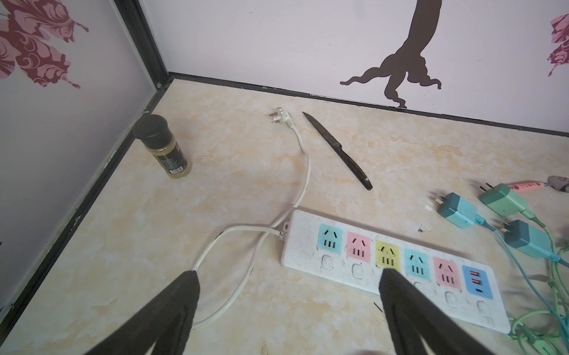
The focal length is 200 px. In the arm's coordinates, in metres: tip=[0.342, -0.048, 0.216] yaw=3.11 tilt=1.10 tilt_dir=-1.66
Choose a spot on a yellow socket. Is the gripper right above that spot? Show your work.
Yellow socket: pixel (387, 256)
Spot straight below the gripper: (272, 308)
Error right in the picture ~ 0.160 m
Error up in the picture ~ 0.056 m
Picture right, in the arm's axes = (cos(yaw), sin(yaw)) = (cos(3.11), sin(3.11)) = (-1.000, 0.032)
Picture up, in the arm's axes = (-sin(yaw), cos(yaw)) = (-0.032, -1.000)
Move = error right * picture right + error up * picture up = 0.160 * (-1.000, 0.032) + 0.056 * (-0.032, -1.000) = (-0.162, -0.051) m
New position = tip + move = (0.342, -0.048) + (-0.162, -0.051) = (0.180, -0.099) m
Length of the move = sqrt((-0.162)**2 + (-0.051)**2) = 0.170 m
Lined up (within 0.02 m)? 0.170 >= 0.02, so no
